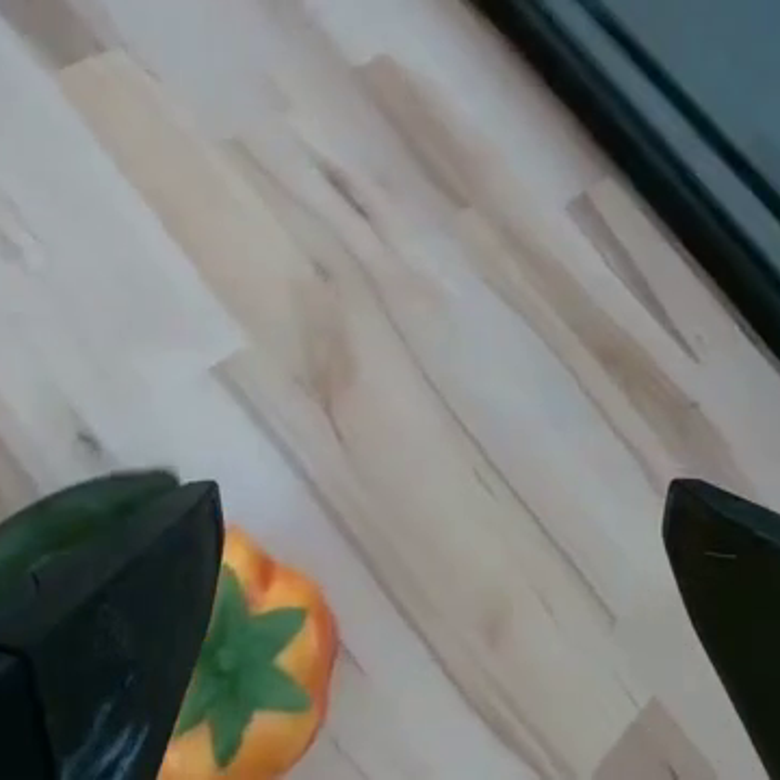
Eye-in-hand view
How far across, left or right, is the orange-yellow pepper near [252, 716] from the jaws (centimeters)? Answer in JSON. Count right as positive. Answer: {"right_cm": -4.6}
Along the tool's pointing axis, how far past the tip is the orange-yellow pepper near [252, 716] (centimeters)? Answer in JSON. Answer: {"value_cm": 4.9}
